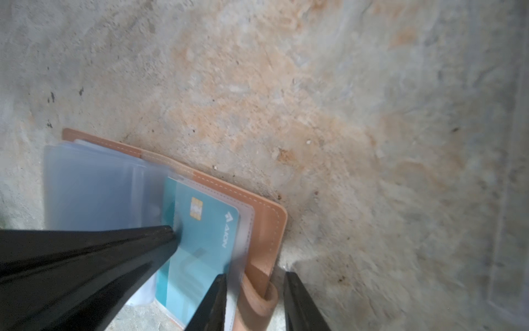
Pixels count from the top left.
<question>Would a 0.01 metres advance along the gripper axis move the fingertips beyond the level of the teal credit card near (199, 215)? True or false?</question>
<answer>False</answer>
<question>In which horizontal direction in the image should the gripper be moved to line up with the teal credit card near (199, 215)?</question>
<answer>left</answer>
<question>In camera terms, the target is the teal credit card near (199, 215): what left/right, up/down and forward/back move should the tan card holder near (258, 299) make to get there? Use m.</question>
<answer>left 0.034 / up 0.035 / forward 0.015</answer>
